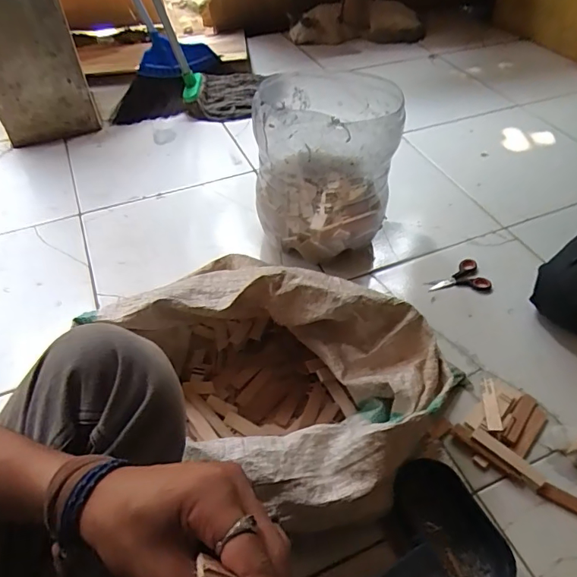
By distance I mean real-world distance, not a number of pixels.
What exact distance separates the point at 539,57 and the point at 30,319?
1.573m

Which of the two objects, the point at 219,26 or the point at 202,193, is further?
the point at 219,26

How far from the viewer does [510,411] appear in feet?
2.144

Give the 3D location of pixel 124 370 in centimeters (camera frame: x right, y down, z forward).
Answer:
(-13.3, 6.7, 37.1)

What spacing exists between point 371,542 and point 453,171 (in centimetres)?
82.4

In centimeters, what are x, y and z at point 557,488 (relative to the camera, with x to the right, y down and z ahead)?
(33.8, 25.1, 57.5)

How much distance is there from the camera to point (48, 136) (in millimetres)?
1117

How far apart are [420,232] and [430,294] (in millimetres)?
176

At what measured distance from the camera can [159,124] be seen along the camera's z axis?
1.184 m

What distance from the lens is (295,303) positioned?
1.983 ft

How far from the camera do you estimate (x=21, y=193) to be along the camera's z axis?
99.9 centimetres

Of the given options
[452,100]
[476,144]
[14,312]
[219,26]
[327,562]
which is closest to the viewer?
[327,562]

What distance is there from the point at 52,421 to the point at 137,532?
15.3 cm

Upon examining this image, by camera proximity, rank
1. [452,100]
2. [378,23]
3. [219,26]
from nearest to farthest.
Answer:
1. [452,100]
2. [378,23]
3. [219,26]

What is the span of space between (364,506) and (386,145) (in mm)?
499

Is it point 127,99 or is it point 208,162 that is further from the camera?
point 127,99

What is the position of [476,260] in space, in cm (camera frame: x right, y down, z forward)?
(35.4, -5.2, 86.0)

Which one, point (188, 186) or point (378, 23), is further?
point (378, 23)

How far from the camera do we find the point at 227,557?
0.721 ft

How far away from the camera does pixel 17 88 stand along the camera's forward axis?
3.393 ft

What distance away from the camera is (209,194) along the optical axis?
40.11 inches

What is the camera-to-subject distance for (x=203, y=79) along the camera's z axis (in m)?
1.240

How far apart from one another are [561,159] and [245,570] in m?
1.134
